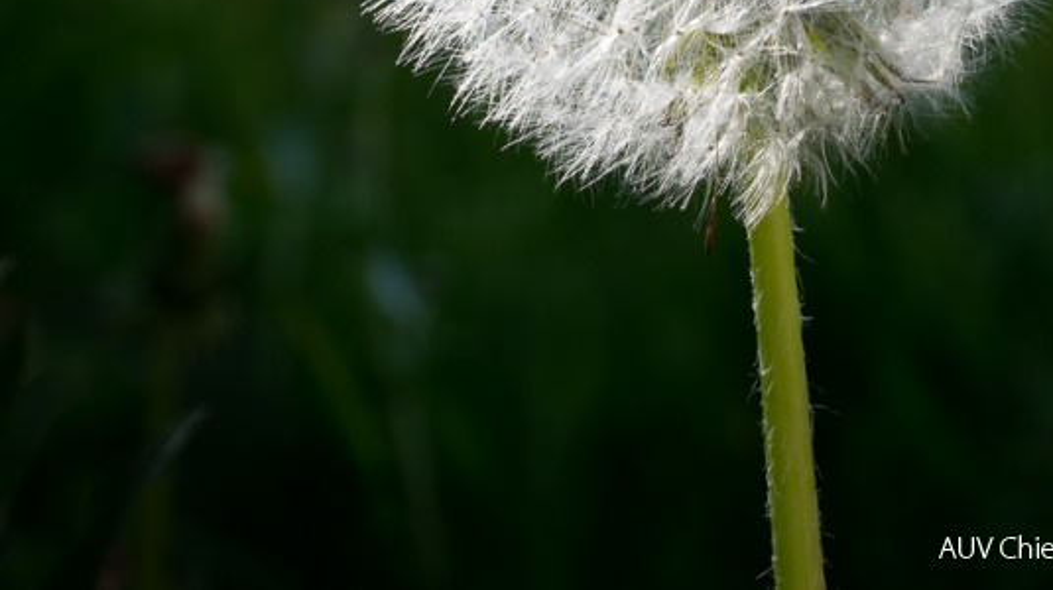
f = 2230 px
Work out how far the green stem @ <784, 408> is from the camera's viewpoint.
11.3 cm.
